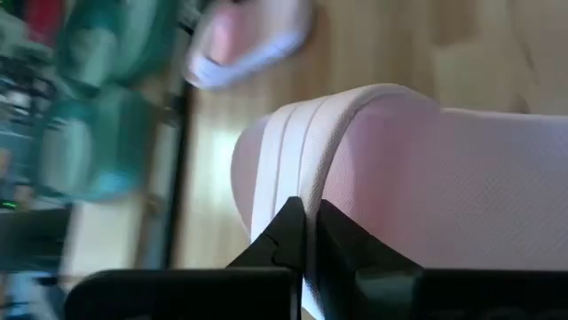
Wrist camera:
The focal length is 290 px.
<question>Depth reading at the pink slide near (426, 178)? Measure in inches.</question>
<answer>About 5.5 inches</answer>
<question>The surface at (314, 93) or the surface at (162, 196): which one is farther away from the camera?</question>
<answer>The surface at (162, 196)</answer>
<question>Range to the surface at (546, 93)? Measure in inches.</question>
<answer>About 7.3 inches</answer>
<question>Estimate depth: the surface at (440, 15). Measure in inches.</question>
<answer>About 9.5 inches</answer>
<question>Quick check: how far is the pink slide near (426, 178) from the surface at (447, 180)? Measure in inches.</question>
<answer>About 0.4 inches</answer>
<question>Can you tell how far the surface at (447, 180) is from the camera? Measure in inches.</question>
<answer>About 5.5 inches</answer>
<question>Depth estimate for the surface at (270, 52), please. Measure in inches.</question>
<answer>About 14.2 inches</answer>
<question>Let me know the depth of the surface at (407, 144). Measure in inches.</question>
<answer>About 5.6 inches</answer>
